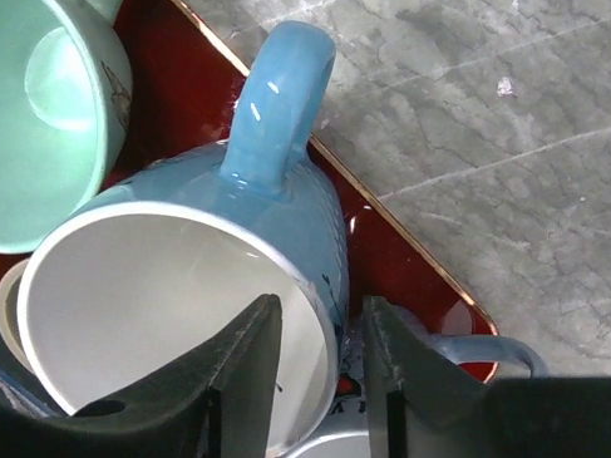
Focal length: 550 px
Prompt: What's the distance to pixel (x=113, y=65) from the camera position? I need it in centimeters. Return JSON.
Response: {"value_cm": 16.8}

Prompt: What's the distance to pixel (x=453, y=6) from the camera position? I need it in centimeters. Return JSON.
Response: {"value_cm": 18.8}

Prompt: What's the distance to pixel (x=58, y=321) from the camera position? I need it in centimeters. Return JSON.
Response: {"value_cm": 14.8}

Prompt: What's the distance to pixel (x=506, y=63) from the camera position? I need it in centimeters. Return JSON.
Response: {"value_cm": 19.3}

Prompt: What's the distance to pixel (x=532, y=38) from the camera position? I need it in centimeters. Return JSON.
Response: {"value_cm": 18.8}

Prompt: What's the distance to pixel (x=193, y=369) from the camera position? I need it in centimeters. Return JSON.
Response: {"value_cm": 9.2}

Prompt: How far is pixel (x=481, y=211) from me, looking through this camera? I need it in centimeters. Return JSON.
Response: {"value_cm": 21.8}

